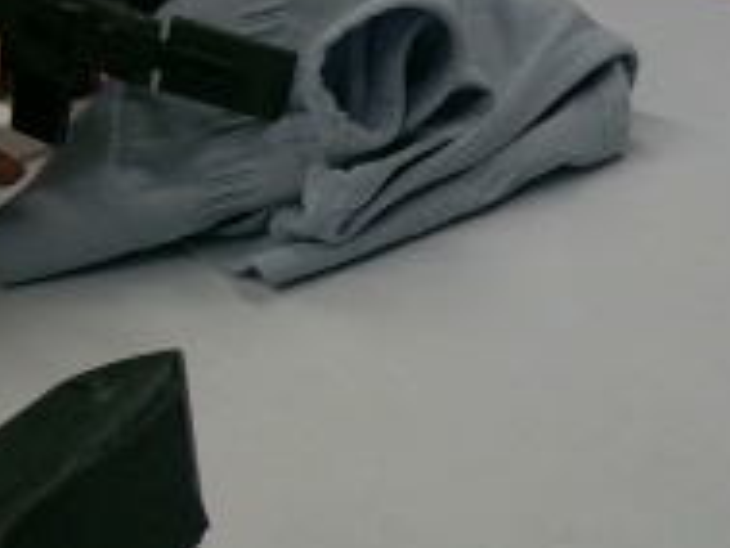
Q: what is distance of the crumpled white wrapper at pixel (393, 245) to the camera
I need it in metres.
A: Not found
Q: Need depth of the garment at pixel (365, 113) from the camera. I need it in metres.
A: About 0.302 metres
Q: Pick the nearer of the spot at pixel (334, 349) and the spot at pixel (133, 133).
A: The spot at pixel (334, 349)
